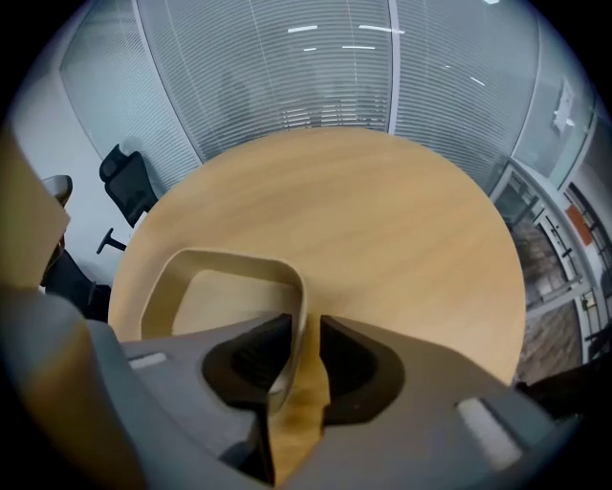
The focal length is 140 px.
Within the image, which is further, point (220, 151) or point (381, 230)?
point (220, 151)

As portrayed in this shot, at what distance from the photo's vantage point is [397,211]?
0.598ft

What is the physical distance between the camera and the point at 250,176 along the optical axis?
0.32 m

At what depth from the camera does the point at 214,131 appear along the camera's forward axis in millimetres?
586

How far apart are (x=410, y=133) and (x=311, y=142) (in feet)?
1.93

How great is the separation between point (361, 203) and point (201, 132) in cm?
95.1

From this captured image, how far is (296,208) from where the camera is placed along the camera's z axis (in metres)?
0.21

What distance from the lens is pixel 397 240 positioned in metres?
0.15

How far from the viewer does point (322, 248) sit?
164 mm

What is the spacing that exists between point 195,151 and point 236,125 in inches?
12.89

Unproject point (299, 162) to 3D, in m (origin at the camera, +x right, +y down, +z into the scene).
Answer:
(-0.018, -0.195, 0.319)

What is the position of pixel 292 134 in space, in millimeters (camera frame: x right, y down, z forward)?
(-65, -466, 530)

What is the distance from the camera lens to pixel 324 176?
26.0cm

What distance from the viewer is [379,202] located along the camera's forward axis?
198 mm

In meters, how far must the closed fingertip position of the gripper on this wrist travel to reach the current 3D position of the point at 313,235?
0.10

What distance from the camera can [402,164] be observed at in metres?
0.27

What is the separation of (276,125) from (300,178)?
0.57 m

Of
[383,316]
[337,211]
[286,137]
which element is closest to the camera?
[383,316]

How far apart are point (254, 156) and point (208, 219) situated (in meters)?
0.29

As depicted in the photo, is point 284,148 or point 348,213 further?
point 284,148

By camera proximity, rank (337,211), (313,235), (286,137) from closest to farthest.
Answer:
1. (313,235)
2. (337,211)
3. (286,137)

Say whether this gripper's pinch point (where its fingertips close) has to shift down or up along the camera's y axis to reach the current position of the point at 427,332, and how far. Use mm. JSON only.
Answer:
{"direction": "down", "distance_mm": 25}

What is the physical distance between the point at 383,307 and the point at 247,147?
68.1 centimetres

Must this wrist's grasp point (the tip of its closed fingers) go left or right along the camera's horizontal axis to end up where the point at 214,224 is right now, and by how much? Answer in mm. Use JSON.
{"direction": "left", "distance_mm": 156}

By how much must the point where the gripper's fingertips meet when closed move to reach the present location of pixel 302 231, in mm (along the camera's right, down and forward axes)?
(1, -69, 78)

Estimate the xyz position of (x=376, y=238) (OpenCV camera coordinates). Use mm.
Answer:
(81, -5, 161)

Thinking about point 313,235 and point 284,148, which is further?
point 284,148
